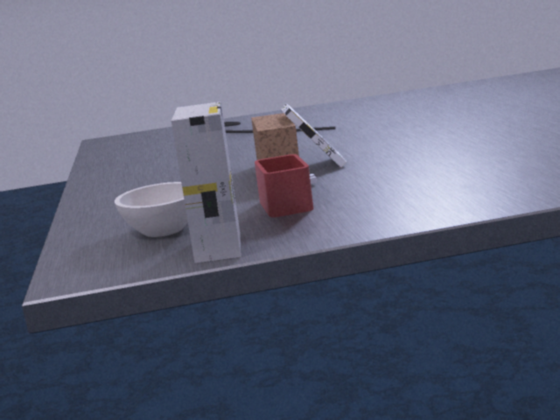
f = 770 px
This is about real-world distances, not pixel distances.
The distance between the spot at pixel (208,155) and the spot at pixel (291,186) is 0.148 m.
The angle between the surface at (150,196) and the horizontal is 70 deg.
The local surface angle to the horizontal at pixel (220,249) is 90 deg.
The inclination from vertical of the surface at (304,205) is 0 deg.
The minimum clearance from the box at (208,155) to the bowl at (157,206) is 0.017 m.
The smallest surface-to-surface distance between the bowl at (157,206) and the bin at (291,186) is 0.066 m.
